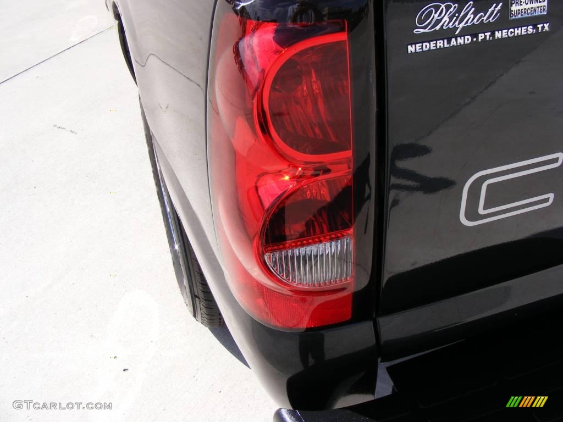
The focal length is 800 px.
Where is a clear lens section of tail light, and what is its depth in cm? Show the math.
Pixel: (314, 263)
Edge pixels: (268, 266), (351, 260)
Span in the image = √((351 - 268)² + (266 - 260)²) = 83 px
Physical span ≈ 12.9 cm
Depth = focal length × physical span / span in the image = 800 × 12.9 / 83 = 124.3 cm
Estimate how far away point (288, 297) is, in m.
1.250
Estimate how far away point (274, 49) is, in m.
1.102
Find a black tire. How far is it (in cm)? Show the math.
Pixel: (183, 249)
Edge pixels: (141, 104), (208, 327)
Span in the image = √((208 - 141)² + (327 - 104)²) = 233 px
Physical span ≈ 53.2 cm
Depth = focal length × physical span / span in the image = 800 × 53.2 / 233 = 182.7 cm
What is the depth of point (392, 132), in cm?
116.0
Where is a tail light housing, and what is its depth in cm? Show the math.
Pixel: (284, 168)
Edge pixels: (273, 22), (296, 326)
Span in the image = √((296 - 273)² + (326 - 22)²) = 305 px
Physical span ≈ 45.0 cm
Depth = focal length × physical span / span in the image = 800 × 45.0 / 305 = 118.0 cm
